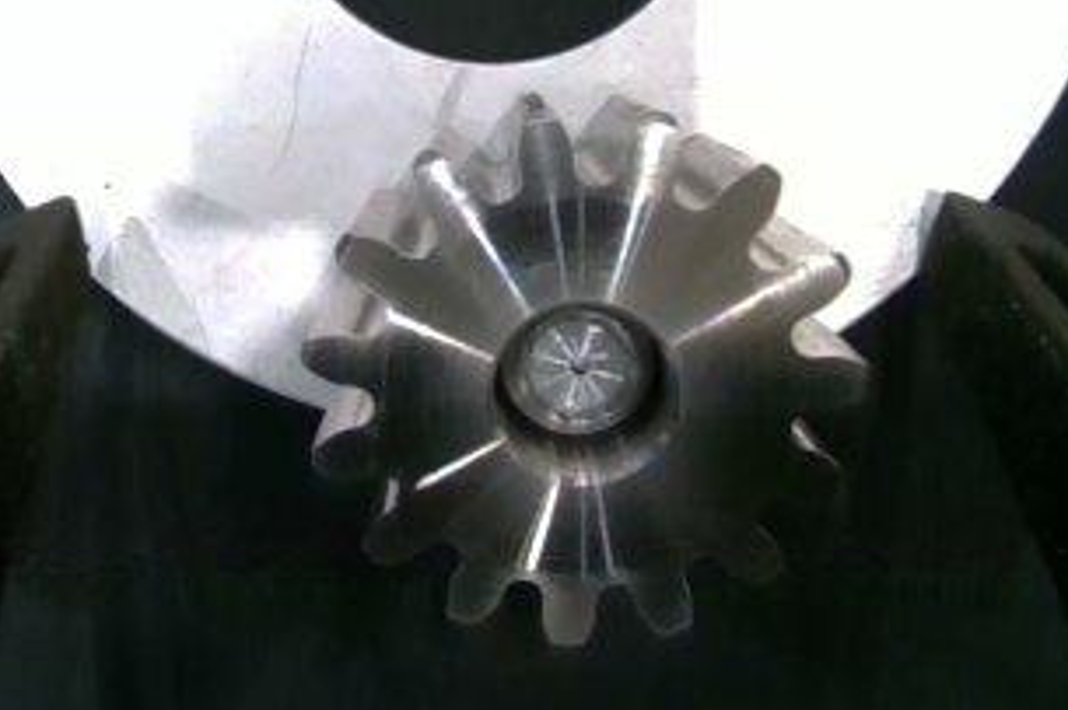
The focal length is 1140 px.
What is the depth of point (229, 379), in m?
0.14
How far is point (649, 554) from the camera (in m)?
0.10
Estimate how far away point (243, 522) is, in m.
0.14
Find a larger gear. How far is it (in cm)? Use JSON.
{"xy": [579, 403], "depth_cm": 10.4}
